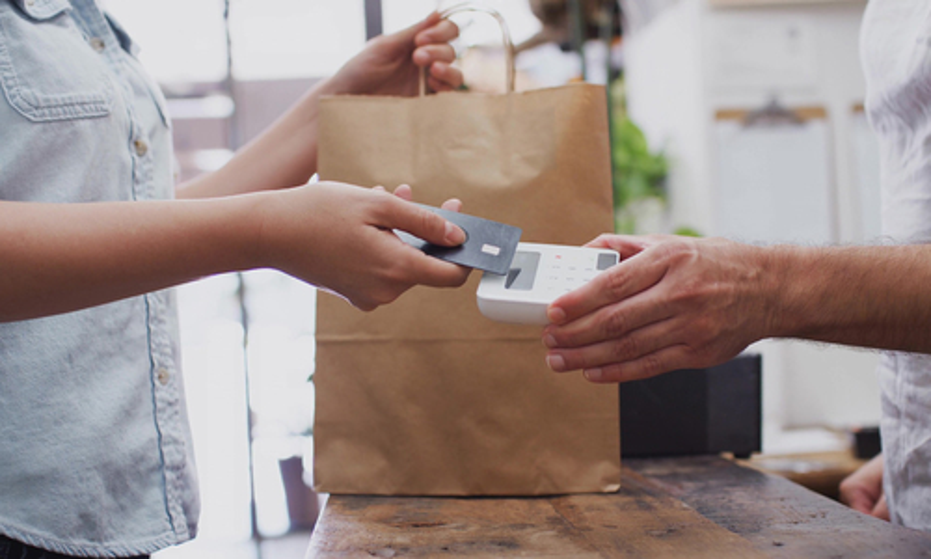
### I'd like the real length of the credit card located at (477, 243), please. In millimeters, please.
~84 millimeters

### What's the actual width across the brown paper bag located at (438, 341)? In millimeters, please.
~244 millimeters

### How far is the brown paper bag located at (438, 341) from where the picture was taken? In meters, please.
~0.695 meters

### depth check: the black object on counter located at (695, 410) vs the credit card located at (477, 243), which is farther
the black object on counter

